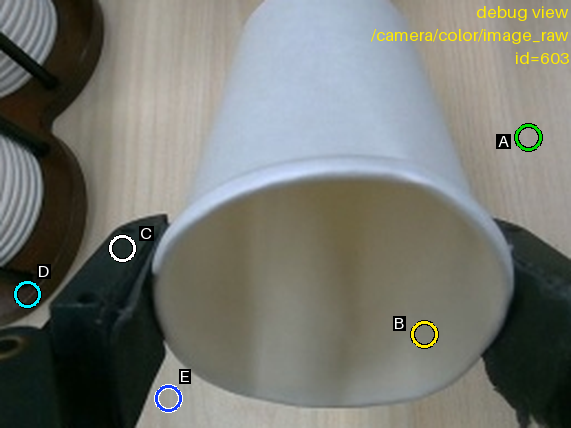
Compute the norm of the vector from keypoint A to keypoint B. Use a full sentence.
The straight-line distance between keypoint A and keypoint B is 14.7 cm.

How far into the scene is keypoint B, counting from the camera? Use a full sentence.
Looking through the camera, keypoint B is about 8.1 cm away.

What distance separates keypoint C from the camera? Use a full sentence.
Keypoint C lies at roughly 8.1 cm from the camera.

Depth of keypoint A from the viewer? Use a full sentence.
Keypoint A has a depth from the camera of 19.6 cm.

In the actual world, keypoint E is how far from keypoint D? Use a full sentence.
The straight-line distance between keypoint E and keypoint D is 8.0 cm.

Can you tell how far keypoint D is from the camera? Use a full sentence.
Keypoint D lies at roughly 21.3 cm from the camera.

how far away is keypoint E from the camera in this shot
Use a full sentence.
Keypoint E is at a depth of 19.7 cm.

